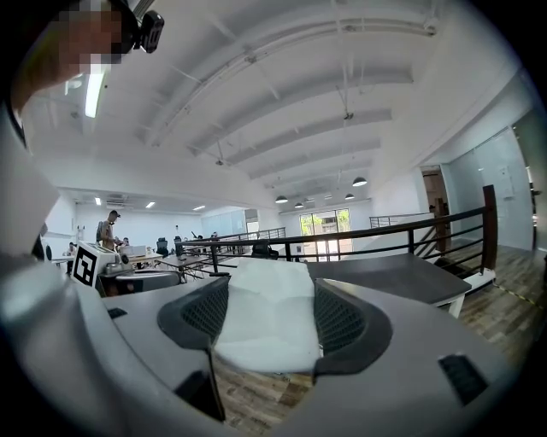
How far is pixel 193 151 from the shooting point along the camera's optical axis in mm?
3496

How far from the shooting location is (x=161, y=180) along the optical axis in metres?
2.80

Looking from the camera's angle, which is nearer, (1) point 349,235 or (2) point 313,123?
(1) point 349,235

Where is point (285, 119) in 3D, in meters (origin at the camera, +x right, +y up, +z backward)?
(0.328, 2.664, -3.006)

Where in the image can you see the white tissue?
(267, 329)

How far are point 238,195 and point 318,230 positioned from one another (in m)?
4.95

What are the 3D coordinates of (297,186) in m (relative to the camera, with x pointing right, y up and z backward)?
(1.458, 1.858, -7.377)

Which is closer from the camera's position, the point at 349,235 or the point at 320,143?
the point at 349,235

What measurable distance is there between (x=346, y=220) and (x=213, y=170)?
23.798ft

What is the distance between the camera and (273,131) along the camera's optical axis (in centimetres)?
349.9

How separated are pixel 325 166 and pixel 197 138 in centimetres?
535.5

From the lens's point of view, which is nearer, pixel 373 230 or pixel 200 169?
pixel 373 230

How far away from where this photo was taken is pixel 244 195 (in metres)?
5.76

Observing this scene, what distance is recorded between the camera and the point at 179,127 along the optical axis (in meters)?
2.41

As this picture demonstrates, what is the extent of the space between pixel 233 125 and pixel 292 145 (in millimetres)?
2229

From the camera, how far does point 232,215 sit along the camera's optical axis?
6.53 meters

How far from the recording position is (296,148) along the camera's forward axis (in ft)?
14.59

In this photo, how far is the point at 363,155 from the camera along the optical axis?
460.5 cm
